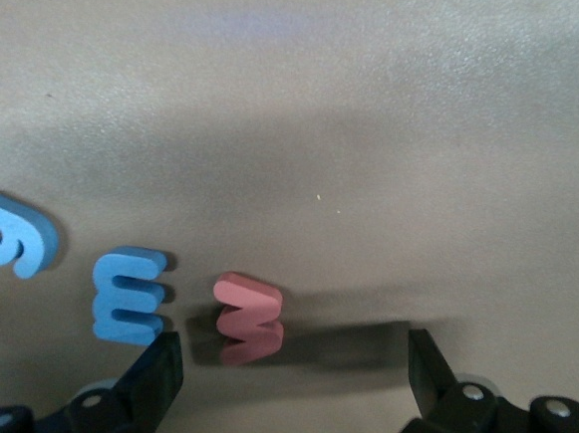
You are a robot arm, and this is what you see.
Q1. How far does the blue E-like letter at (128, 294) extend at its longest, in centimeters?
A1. 3.8

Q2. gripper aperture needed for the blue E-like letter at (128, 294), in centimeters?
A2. 2.5

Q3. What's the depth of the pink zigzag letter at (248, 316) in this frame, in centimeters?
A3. 14.4

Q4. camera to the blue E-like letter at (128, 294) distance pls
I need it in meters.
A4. 0.142

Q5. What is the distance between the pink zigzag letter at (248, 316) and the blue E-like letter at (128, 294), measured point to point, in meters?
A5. 0.045

